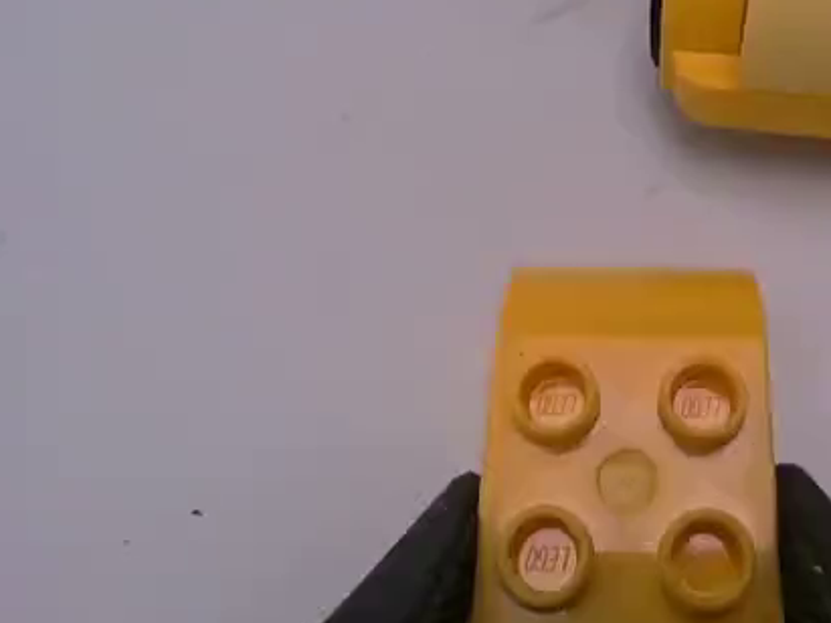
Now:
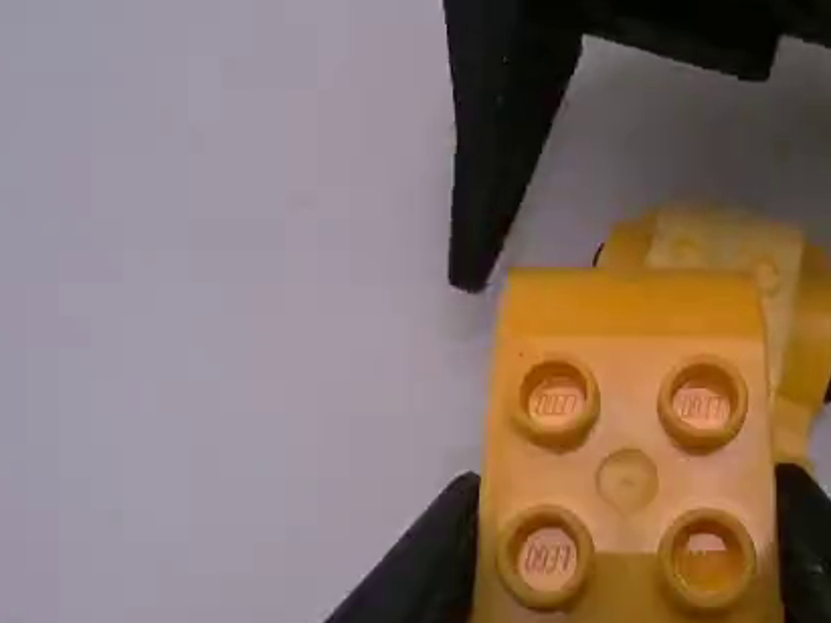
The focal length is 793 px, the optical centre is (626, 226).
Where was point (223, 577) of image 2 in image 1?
[272, 165]
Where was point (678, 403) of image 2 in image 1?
moved
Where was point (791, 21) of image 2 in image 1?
moved
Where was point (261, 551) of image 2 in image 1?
[317, 134]
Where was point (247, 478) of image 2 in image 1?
[287, 63]
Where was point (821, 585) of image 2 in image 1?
on the gripper
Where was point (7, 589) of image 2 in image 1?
out of view
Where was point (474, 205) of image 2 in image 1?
moved
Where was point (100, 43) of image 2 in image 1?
out of view
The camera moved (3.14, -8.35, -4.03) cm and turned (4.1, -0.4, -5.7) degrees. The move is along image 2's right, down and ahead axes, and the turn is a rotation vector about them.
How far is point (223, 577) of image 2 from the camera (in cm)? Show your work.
Same point in image 1: (272, 165)
Lens distortion: small
Without the rotation = (272, 165) rotated by (-4.1, 0.4, 5.7) degrees = (285, 188)
Shift in y = 188 - 577 = -389 px
Pixels from centre = 188 - 226 = -38 px
Depth = (focal length * move down - pixels from centre * move ahead) / shift = (793 * (-8.35) - (-38) * (-4.03)) / (-389) = (-6621.55 - 153.14) / (-389) = -6774.69 / (-389) = 17.4 cm
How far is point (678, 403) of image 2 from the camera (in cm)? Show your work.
Same point in image 1: it moved, so can't triangulate
Depth by eye ≈ 8.7 cm
